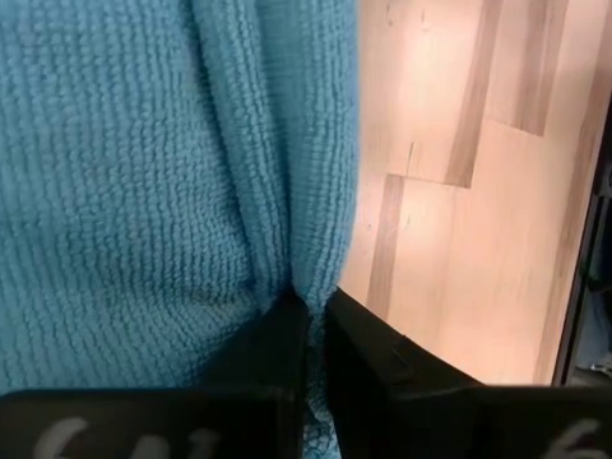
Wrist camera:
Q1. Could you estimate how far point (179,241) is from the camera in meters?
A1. It's 0.083 m away.

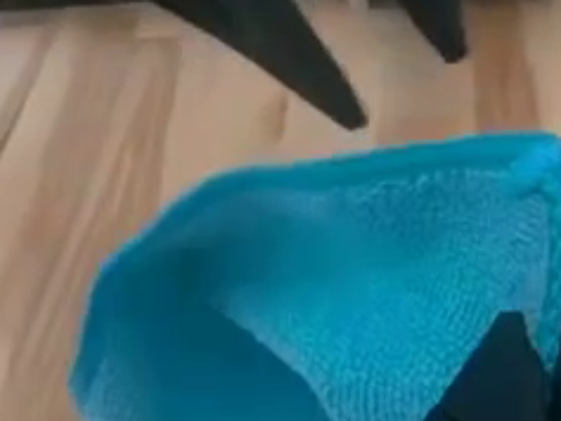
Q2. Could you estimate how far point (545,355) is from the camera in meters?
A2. It's 0.085 m away.

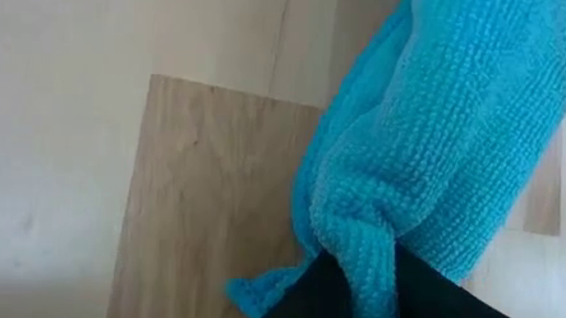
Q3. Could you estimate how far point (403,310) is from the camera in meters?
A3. It's 0.072 m away.

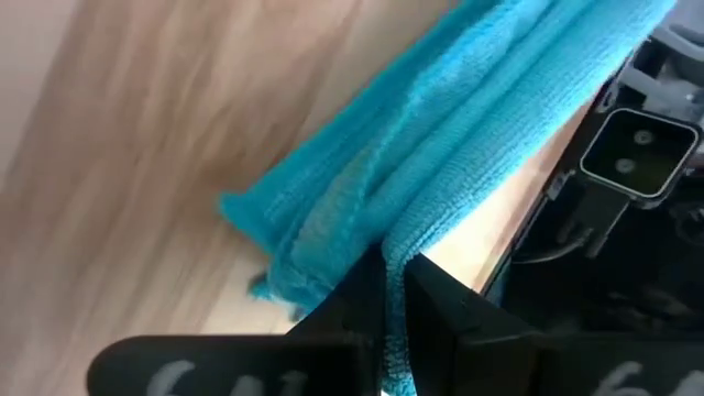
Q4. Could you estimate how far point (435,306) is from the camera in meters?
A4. It's 0.068 m away.

